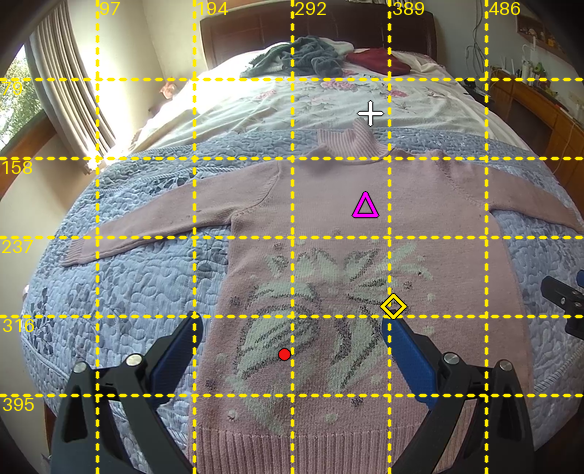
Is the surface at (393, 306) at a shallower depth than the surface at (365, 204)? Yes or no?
yes

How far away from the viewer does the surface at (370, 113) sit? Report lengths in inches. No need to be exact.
23 inches from the camera.

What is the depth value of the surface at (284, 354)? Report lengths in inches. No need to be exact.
Maybe 8 inches.

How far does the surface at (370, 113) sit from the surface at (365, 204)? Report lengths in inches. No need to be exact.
Looks like 17 inches.

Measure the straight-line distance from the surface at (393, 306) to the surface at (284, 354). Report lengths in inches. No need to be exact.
I get 5 inches.

